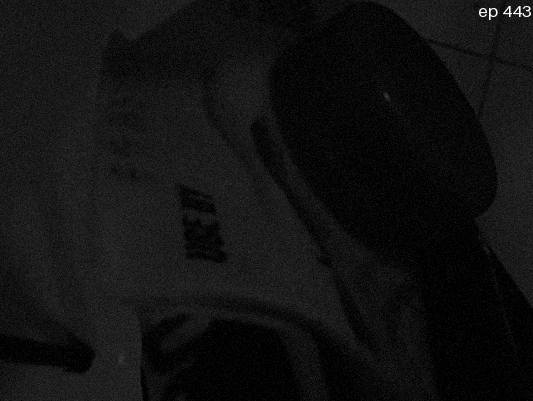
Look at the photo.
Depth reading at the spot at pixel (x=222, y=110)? ~71 mm
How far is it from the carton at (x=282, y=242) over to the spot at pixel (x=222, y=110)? ~15 mm
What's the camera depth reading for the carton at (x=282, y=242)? ~64 mm
